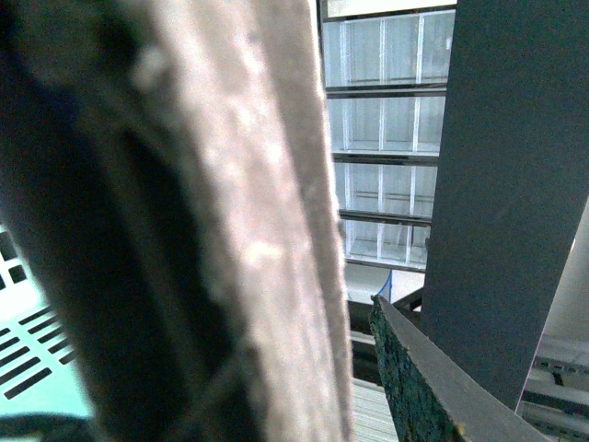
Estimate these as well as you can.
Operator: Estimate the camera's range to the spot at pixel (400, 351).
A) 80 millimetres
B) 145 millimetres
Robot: A
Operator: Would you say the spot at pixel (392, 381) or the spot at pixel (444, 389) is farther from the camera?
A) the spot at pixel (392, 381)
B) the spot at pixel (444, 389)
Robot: A
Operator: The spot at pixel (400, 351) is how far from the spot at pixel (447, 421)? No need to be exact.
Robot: 19 millimetres
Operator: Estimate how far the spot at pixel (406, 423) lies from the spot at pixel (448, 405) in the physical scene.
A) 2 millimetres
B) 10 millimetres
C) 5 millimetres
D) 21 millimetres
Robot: D
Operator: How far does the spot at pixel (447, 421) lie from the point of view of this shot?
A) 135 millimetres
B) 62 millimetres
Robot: B
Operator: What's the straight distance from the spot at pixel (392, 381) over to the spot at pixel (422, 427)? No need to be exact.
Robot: 16 millimetres
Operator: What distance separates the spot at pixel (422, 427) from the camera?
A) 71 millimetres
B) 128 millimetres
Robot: A
